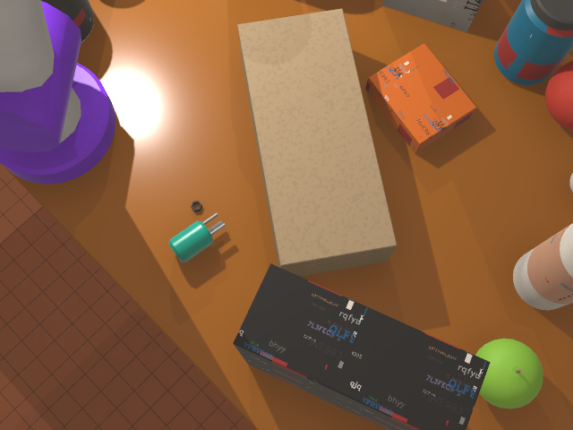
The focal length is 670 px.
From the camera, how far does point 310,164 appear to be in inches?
24.28

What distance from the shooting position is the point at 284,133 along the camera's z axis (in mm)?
625

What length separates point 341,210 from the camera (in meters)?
0.605

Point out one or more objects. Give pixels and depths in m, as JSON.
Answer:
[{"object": "box", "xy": [358, 356], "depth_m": 0.435}]

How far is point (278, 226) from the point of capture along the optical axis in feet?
1.969

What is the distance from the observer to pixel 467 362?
0.435m

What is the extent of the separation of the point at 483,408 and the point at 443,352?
0.221 meters

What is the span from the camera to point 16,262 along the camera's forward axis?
135.4 centimetres

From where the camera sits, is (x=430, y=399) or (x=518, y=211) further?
(x=518, y=211)

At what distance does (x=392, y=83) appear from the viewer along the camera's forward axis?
685 millimetres

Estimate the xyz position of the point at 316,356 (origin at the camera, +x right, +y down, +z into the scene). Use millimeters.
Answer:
(19, 91, 435)

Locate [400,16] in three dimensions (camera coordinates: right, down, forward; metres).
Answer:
(0.125, -0.217, 0.737)

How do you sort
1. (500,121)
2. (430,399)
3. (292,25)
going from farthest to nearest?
(500,121)
(292,25)
(430,399)

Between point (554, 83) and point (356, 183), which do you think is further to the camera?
point (554, 83)

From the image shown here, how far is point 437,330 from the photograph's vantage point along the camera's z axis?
25.27 inches

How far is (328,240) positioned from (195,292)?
5.72 inches

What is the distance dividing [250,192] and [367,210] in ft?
0.439

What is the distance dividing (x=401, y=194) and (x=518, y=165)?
0.126m
